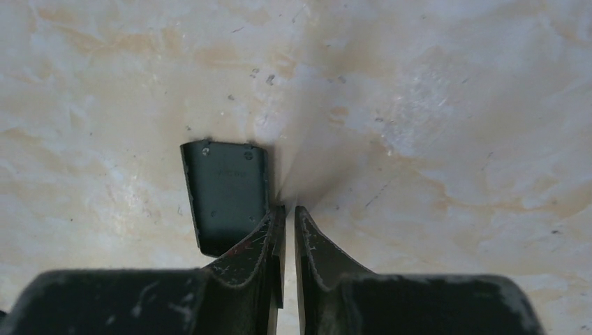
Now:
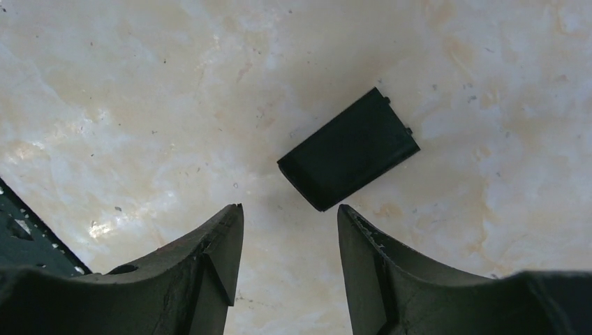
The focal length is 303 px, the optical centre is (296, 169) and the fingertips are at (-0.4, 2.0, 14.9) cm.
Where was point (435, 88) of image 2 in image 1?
[232, 98]
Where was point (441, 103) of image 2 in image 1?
[252, 104]
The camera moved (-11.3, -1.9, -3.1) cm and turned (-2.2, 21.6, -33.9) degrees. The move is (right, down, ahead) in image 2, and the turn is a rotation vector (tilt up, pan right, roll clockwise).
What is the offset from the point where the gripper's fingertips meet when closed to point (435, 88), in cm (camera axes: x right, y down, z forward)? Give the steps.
Match in image 1: (232, 98)
Lens distortion: small
Without the rotation = (232, 98) rotated by (2.2, -21.6, 33.9) degrees = (168, 12)
Shift in x = 168 - 435 = -267 px
Pixels from centre = 168 - 296 = -128 px
Depth = (focal length * move right - pixels from centre * move ahead) / shift = (303 * (-11.3) - (-128) * (-3.1)) / (-267) = (-3423.9 - 396.8) / (-267) = -3820.7 / (-267) = 14.3 cm
Right of the camera ~ 6.7 cm
Down from the camera ~ -3.9 cm
From the fingertips = (right, down, depth) - fingertips = (6.7, -3.9, 14.3) - (-0.4, 2.0, 14.9) = (7.1, -5.9, -0.6) cm
Between the fingers? no
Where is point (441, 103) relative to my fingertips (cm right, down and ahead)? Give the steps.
Match in image 1: (252, 104)
Lens distortion: small
Without the rotation = (252, 104) rotated by (2.2, -21.6, 33.9) degrees = (185, 34)
Shift in x = 185 - 441 = -256 px
Pixels from centre = 185 - 296 = -111 px
Depth = (focal length * move right - pixels from centre * move ahead) / shift = (303 * (-11.3) - (-111) * (-3.1)) / (-256) = (-3423.9 - 344.1) / (-256) = -3768 / (-256) = 14.7 cm
Right of the camera = (x - centre x) * depth / focal length = (441 - 296) * 14.7 / 303 = 7.0 cm
Down from the camera = (y - centre y) * depth / focal length = (103 - 169) * 14.7 / 303 = -3.2 cm
From the fingertips = (right, down, depth) - fingertips = (7.0, -3.2, 14.7) - (-0.4, 2.0, 14.9) = (7.4, -5.2, -0.2) cm
Between the fingers? no
